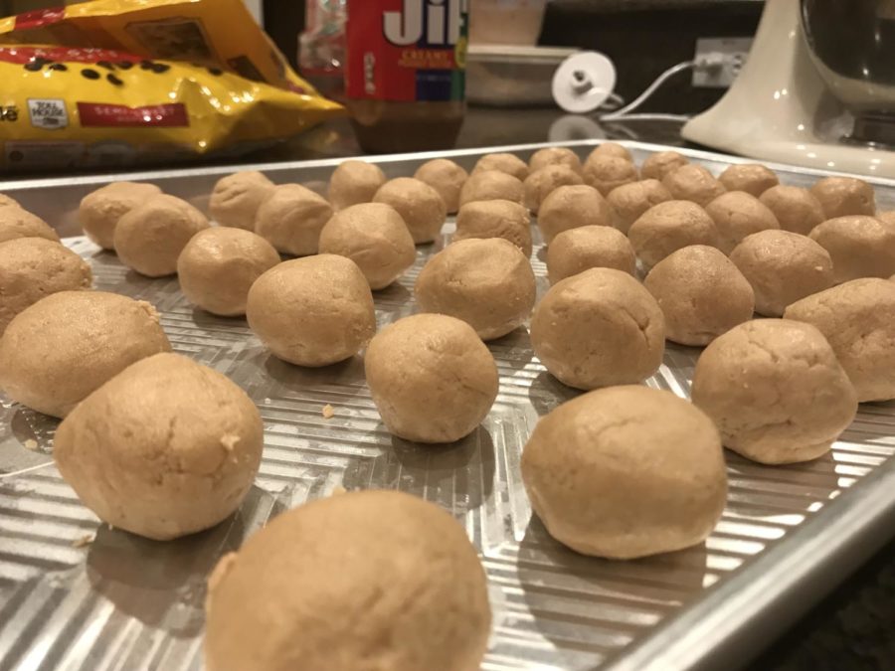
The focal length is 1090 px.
The dough ball located at (162, 447) is how far from the camera? Reply in plain English.
The depth is 16.0 centimetres.

How much jaw opening does the dough ball located at (162, 447) require? Reply in plain English.
Around 3.1 centimetres across.

